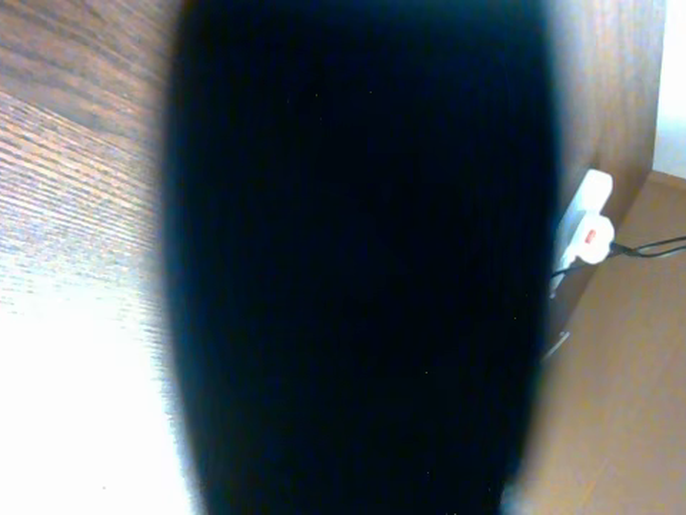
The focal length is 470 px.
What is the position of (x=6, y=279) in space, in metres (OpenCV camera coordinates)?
(-0.106, 0.007, 0.152)

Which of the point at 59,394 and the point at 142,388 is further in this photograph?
the point at 142,388

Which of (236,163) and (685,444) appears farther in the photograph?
(685,444)

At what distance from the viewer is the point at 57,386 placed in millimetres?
180

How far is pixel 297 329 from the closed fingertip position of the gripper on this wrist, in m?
0.13

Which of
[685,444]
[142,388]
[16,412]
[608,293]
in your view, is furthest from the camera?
[608,293]

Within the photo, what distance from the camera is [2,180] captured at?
0.14 metres

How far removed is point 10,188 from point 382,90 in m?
0.15

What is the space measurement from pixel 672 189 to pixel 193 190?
981mm

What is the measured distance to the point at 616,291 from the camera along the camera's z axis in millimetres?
856

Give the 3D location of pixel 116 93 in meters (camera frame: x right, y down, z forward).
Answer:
(-0.072, -0.052, 0.151)

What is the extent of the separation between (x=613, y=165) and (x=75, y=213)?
0.69 meters

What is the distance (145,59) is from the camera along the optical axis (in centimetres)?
15.3

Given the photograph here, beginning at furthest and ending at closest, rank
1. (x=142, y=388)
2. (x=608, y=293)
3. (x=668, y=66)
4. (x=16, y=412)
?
1. (x=608, y=293)
2. (x=668, y=66)
3. (x=142, y=388)
4. (x=16, y=412)

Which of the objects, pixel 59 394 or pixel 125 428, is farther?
pixel 125 428

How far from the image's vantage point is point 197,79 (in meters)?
0.17

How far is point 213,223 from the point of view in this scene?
0.19 metres

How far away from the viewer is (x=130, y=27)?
146 mm

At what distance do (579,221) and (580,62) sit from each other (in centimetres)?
20.9

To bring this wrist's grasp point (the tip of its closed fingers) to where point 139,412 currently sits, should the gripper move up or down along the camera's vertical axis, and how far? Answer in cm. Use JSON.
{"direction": "down", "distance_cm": 3.6}

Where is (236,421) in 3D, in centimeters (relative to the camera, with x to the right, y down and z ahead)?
(-5.2, 8.1, 23.2)

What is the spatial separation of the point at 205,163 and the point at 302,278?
66 millimetres

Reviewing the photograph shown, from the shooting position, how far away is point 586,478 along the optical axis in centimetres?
77.7

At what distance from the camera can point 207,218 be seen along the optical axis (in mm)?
188

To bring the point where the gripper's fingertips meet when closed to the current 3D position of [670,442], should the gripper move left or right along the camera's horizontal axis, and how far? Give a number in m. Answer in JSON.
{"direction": "right", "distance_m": 0.546}

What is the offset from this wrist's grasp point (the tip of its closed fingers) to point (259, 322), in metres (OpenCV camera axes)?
(-0.042, -0.005, 0.116)

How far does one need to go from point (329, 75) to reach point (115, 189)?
0.319 ft
